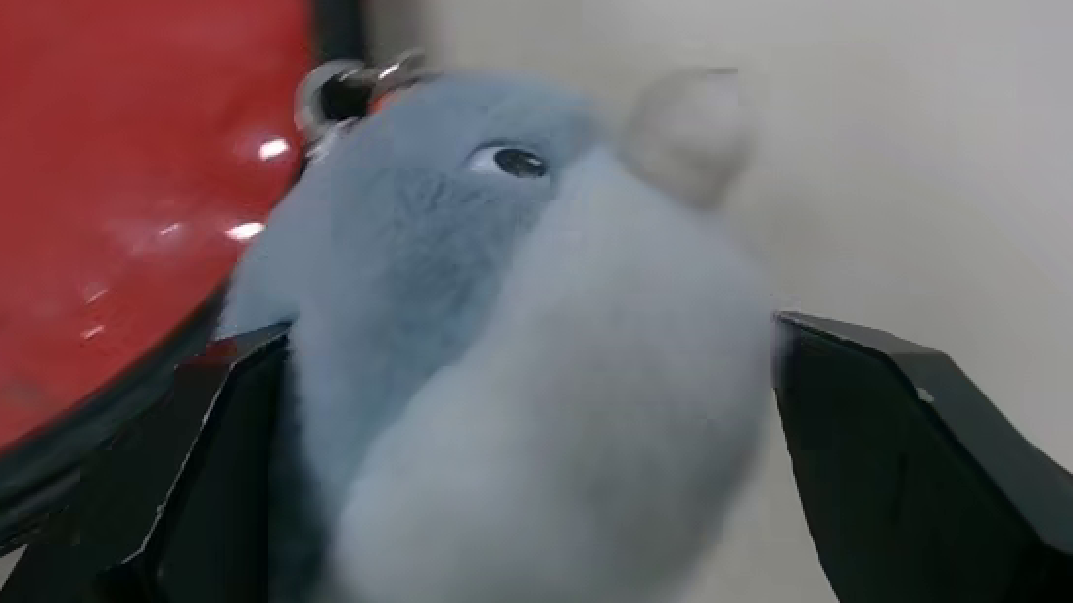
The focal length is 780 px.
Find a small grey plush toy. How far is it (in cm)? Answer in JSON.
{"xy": [531, 335], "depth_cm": 8.3}
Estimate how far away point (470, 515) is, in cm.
7.6
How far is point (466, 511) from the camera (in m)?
0.076
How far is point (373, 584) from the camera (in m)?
0.077
